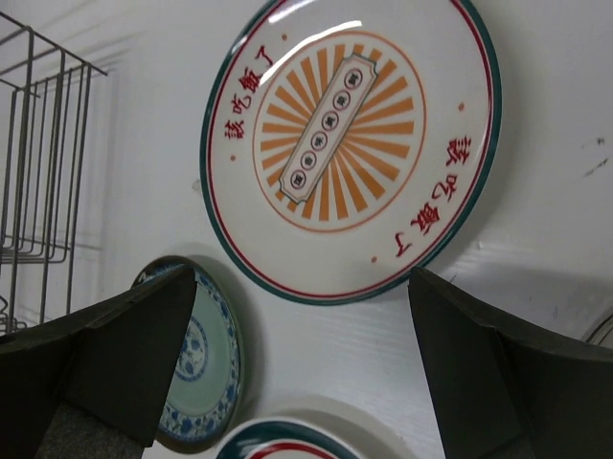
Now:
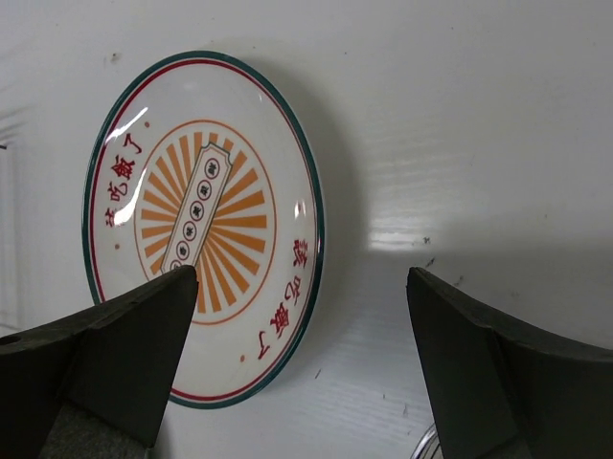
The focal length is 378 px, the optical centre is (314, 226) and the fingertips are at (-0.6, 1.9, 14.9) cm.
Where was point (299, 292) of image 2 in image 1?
[455, 188]
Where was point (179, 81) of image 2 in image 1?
out of view
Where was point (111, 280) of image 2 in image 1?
[224, 191]
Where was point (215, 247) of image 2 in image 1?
[349, 155]
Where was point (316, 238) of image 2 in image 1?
[488, 129]
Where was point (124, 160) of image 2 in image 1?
[252, 73]
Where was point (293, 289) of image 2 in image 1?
[445, 187]
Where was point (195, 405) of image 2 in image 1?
[311, 302]
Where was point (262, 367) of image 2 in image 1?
[401, 265]
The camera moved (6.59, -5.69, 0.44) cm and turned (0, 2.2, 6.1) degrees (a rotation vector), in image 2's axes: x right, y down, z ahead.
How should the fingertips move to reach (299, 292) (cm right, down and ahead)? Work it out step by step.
Same point in image 1: (455, 188)
Lens distortion: small
Without the rotation = (455, 188) rotated by (0, -2.2, -6.1) degrees = (434, 175)
Disparity in x = 434 - 299 = 135 px
Pixels from centre = 434 - 314 = 120 px
Depth = (focal length × move right - pixels from centre × move ahead) / disparity = (378 × 6.59 - 120 × 0.44) / 135 = (2491.02 - 52.8) / 135 = 2438.22 / 135 = 18.1 cm
Right of the camera = (x - centre x) × depth / focal length = (299 - 314) × 18.1 / 378 = -0.7 cm
Down from the camera = (y - centre y) × depth / focal length = (292 - 226) × 18.1 / 378 = 3.2 cm
Offset = (right, down, depth) - fingertips = (-0.7, 3.2, 18.1) - (-0.6, 1.9, 14.9) = (-0.1, 1.3, 3.2) cm
Between the fingers? no
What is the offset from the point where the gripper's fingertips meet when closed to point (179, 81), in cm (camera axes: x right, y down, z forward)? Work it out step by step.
Same point in image 1: out of view, so can't triangulate
Depth by eye ≈ 22.0 cm
Right of the camera ≈ -8.0 cm
Down from the camera ≈ -8.6 cm
Offset = (right, down, depth) - fingertips = (-8.0, -8.6, 22.0) - (-0.6, 1.9, 14.9) = (-7.4, -10.5, 7.1) cm
Between the fingers? no
